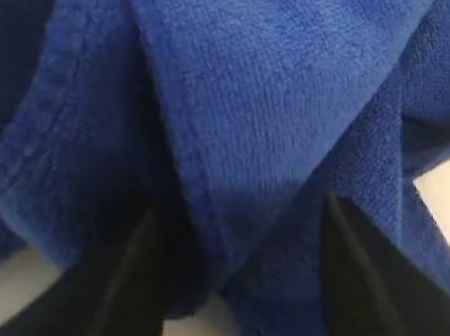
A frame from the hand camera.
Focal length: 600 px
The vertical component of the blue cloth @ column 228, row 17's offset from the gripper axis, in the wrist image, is 4 centimeters up.
